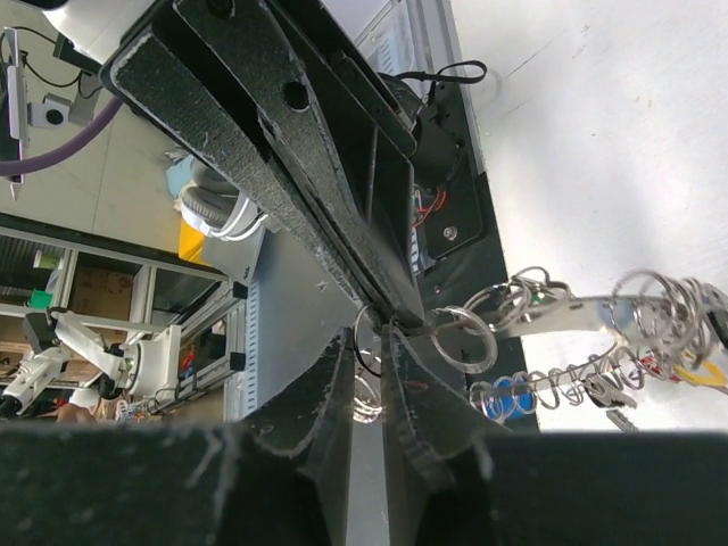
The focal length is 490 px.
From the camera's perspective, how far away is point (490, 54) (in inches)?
19.45

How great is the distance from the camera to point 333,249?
16.8cm

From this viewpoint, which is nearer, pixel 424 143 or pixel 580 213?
pixel 580 213

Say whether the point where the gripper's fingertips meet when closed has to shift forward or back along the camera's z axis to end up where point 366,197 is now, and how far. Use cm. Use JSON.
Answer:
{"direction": "forward", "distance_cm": 3.3}

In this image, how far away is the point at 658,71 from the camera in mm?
351

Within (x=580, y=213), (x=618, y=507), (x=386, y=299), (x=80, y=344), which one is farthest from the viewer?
(x=80, y=344)

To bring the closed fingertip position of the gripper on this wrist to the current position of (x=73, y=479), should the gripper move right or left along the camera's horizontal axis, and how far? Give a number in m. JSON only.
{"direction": "left", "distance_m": 0.020}

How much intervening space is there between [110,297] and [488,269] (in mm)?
2765

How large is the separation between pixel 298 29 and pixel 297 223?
72 millimetres

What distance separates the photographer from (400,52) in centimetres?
62.3

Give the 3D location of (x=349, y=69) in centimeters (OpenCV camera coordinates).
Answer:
(-0.5, -7.9, 19.1)

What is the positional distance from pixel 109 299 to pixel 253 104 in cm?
291.7

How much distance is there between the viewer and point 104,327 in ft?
8.338

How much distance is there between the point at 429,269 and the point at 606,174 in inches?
7.45

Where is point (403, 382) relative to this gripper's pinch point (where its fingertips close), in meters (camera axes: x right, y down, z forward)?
(0.006, 0.003, -0.052)

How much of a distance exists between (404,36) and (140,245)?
2431 millimetres

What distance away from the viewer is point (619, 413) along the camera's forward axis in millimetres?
323

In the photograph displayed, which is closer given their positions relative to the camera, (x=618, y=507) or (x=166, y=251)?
(x=618, y=507)

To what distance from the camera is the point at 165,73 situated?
0.519ft

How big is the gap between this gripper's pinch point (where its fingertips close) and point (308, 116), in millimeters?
75

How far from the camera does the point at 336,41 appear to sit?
0.619 feet

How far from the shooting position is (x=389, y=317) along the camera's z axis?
0.170m

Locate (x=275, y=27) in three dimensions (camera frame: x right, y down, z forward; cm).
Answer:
(-2.8, -7.7, 15.5)

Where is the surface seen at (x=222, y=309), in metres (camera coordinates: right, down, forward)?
(-0.254, 0.066, 0.887)

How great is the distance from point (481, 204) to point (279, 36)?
13.22 inches

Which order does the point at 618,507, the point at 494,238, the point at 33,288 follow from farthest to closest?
the point at 33,288, the point at 494,238, the point at 618,507

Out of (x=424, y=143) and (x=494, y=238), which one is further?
(x=424, y=143)
